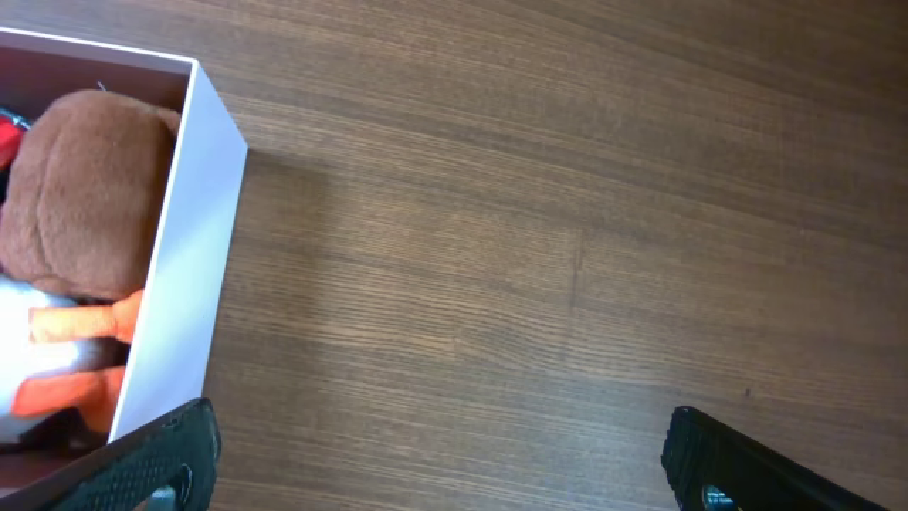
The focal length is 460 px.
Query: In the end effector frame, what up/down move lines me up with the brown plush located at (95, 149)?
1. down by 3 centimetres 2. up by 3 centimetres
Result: 2
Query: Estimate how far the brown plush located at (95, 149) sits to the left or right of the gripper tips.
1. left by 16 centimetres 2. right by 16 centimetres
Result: 1
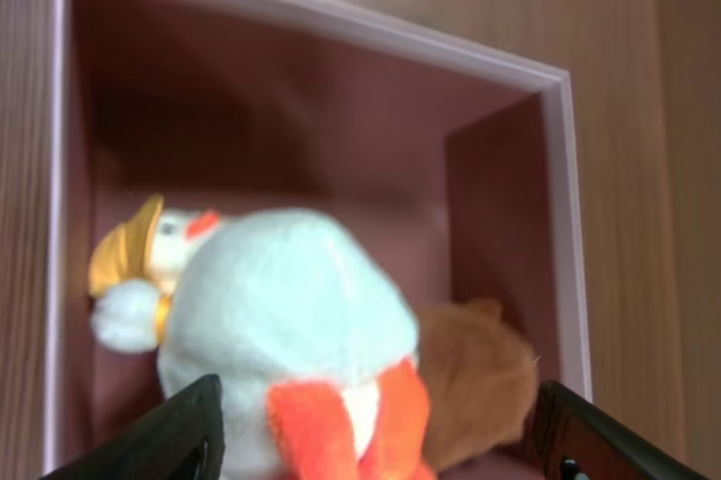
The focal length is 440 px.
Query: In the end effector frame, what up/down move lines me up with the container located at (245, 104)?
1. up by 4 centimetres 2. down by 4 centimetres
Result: 1
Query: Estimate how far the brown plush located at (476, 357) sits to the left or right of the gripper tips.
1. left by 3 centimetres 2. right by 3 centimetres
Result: 2
